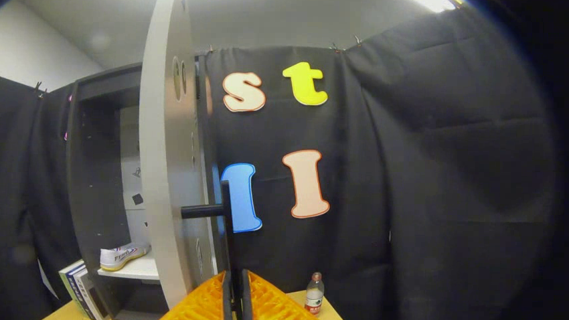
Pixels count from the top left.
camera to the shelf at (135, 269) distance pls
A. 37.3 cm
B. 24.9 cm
A
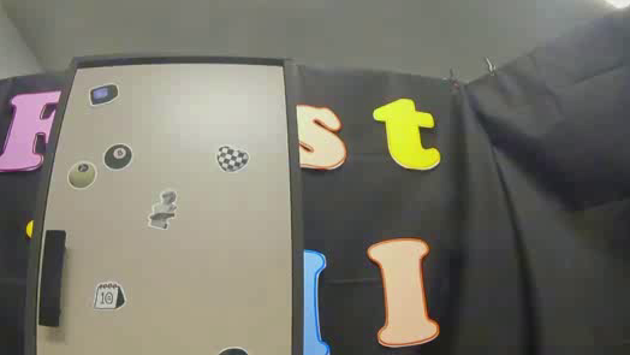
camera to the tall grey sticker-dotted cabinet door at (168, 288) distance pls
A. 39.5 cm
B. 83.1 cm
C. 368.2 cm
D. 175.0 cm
A
